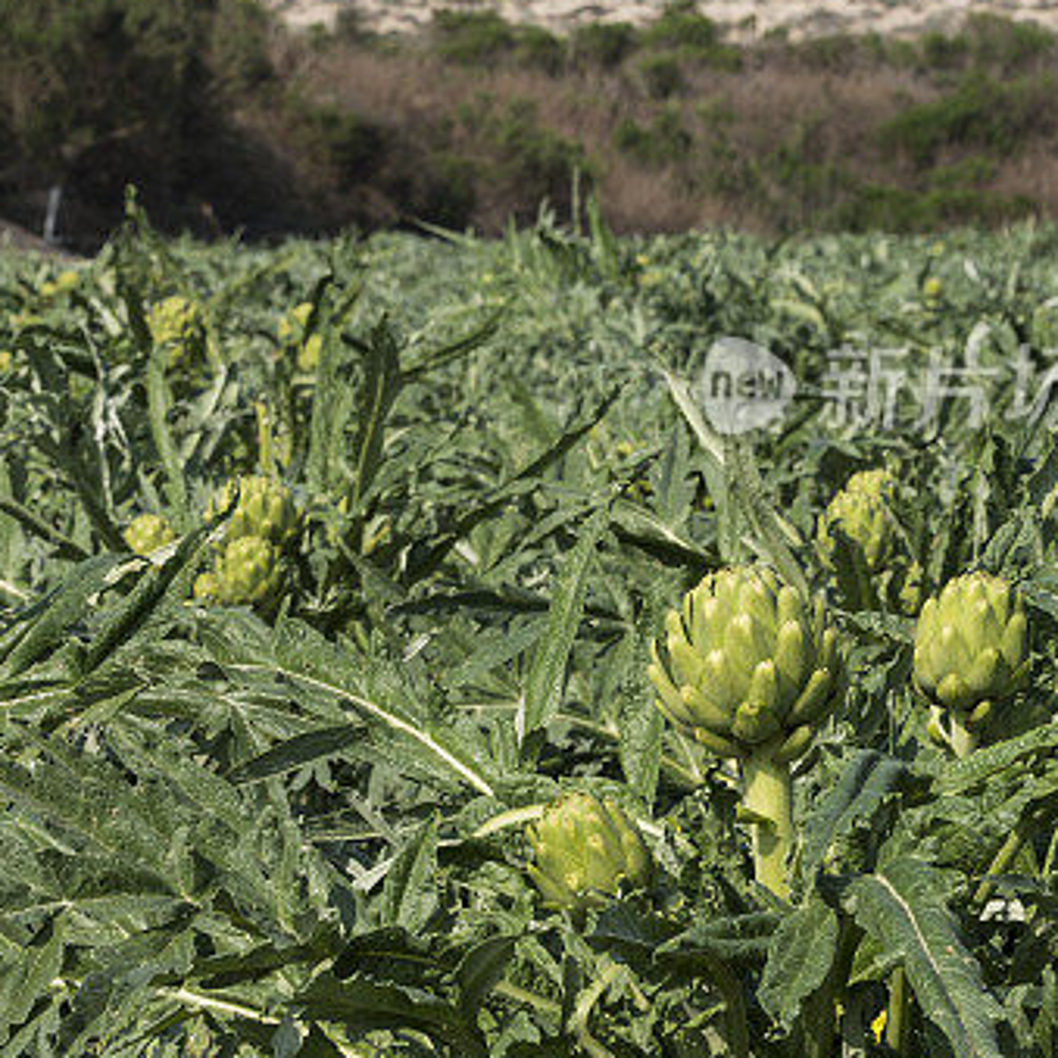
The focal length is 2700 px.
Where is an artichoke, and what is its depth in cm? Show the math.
Location: (750, 694)
Endpoints: (731, 569), (784, 894)
Size in pixels = sqrt((784 - 731)^2 + (894 - 569)^2) = 329 px
Physical size ≈ 10.5 cm
Distance from the camera = focal length * physical size / size in pixels = 2700 * 10.5 / 329 = 86.2 cm
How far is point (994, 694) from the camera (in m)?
0.919
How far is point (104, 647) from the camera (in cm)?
103.1
